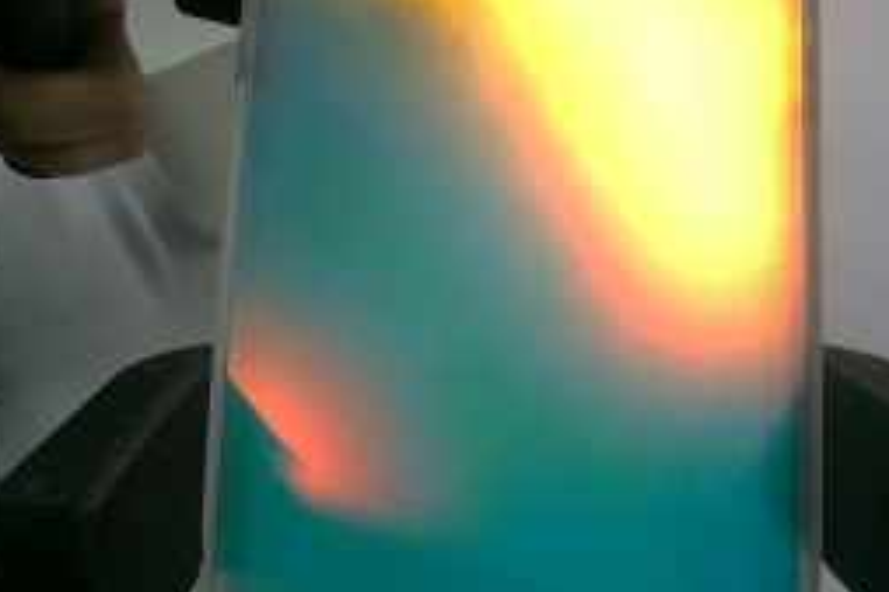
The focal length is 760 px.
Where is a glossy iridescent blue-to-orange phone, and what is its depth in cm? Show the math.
Position in the image: (512, 572)
Opposite edges: (222, 353), (810, 353)
Span in the image = 810 - 222 = 588 px
Real span ≈ 6.4 cm
Distance from the camera = focal length · real span / span in the image = 760 · 6.4 / 588 = 8.3 cm
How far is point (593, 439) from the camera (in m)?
0.082
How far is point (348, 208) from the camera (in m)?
0.084
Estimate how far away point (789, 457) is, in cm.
8.2
